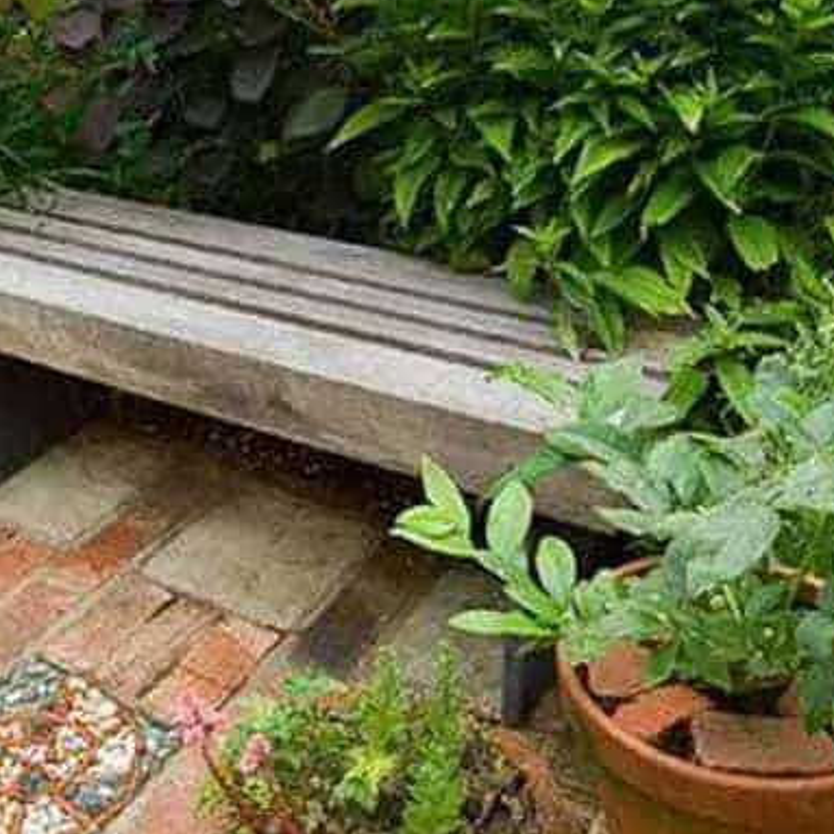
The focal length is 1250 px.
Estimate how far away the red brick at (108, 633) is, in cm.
201.2
